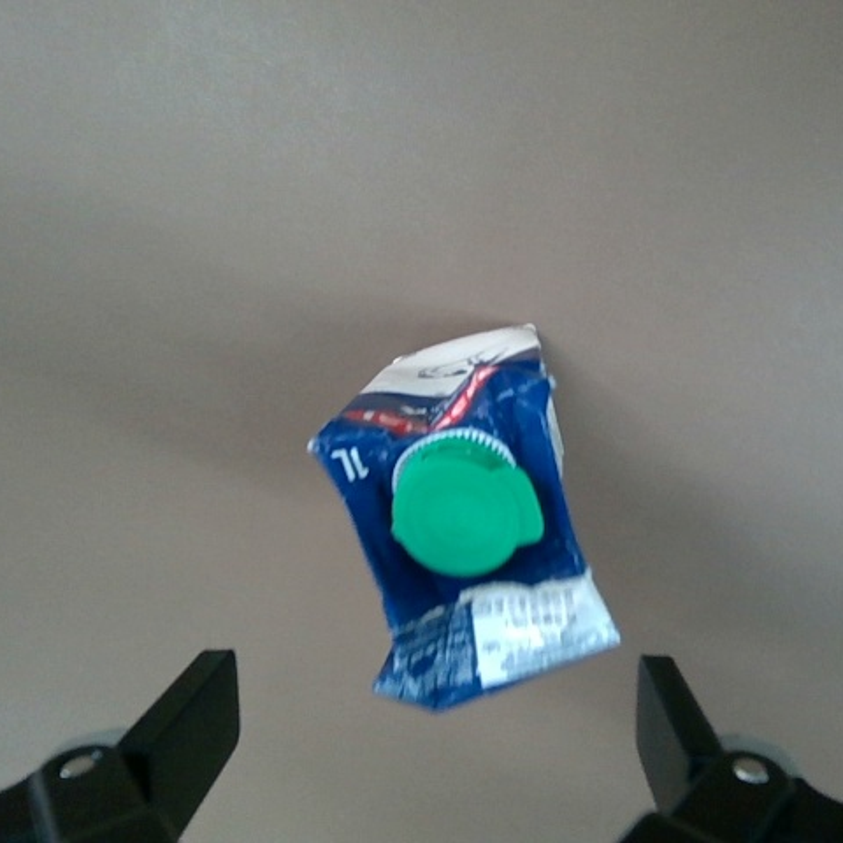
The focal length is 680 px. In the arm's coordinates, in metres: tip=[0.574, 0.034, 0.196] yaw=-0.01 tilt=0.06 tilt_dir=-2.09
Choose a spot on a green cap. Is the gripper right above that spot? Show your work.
Green cap: at (462, 504)
Going straight down, the gripper lands at: (446, 660)
Error right in the image: about 0.006 m
Error up in the image: about 0.041 m
Image right, in the arm's axes = (cos(yaw), sin(yaw)) = (cos(-0.01), sin(-0.01)) = (1.000, -0.010)
Image up, in the arm's axes = (-sin(yaw), cos(yaw)) = (0.010, 1.000)
Move = error right * image right + error up * image up = 0.006 * (1.000, -0.010) + 0.041 * (0.010, 1.000) = (0.006, 0.041) m
Target = tip + move = (0.574, 0.034) + (0.006, 0.041) = (0.580, 0.075) m
Distance to move = sqrt(0.006^2 + 0.041^2) = 0.041 m
Lined up (within 0.02 m)? 0.041 >= 0.02, so no
